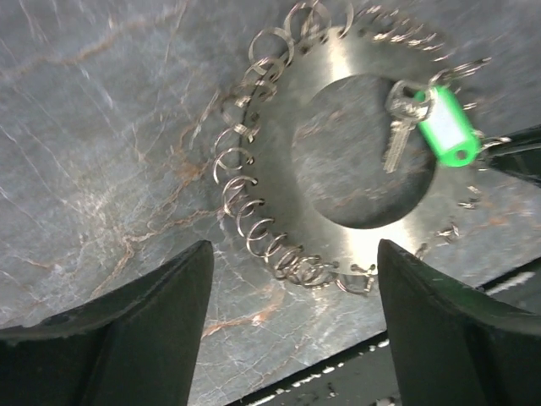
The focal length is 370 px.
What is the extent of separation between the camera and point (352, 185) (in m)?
0.215

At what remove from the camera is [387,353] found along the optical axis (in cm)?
23.6

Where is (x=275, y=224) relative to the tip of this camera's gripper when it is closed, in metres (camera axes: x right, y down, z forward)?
(-0.006, -0.007, 0.058)

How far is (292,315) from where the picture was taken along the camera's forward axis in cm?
21.7

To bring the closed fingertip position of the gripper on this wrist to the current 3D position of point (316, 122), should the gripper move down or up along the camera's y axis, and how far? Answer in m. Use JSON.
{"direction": "up", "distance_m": 0.064}

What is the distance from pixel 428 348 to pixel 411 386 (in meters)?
0.023

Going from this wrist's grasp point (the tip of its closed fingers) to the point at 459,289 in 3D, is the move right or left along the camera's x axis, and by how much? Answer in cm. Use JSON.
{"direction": "right", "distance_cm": 3.9}

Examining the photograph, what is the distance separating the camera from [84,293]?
18.9 cm

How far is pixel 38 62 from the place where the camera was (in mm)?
172

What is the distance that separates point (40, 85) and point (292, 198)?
0.132 m

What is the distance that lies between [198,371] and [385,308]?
0.125 m

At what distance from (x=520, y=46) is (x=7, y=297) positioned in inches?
13.00

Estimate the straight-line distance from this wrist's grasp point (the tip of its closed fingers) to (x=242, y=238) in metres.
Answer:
0.060

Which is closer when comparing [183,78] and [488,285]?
[183,78]

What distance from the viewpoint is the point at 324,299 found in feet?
0.723

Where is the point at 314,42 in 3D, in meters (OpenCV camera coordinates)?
(0.025, -0.088, 0.198)

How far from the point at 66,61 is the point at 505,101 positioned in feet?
0.846

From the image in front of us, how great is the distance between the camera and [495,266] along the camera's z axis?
24.9cm

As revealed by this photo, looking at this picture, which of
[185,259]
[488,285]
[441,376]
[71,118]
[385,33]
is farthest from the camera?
[488,285]

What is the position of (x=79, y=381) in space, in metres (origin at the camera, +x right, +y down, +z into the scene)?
(-0.031, 0.029, 0.062)

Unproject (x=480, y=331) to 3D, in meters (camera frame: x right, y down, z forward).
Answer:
(0.038, 0.023, 0.063)

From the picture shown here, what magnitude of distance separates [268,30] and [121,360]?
172mm

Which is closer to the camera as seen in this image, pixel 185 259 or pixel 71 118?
pixel 185 259

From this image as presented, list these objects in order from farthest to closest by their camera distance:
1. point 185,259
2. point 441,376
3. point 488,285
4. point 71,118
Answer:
1. point 488,285
2. point 71,118
3. point 185,259
4. point 441,376

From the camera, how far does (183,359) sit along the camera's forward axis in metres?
0.112

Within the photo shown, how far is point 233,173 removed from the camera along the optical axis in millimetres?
198

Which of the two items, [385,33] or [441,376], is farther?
[385,33]
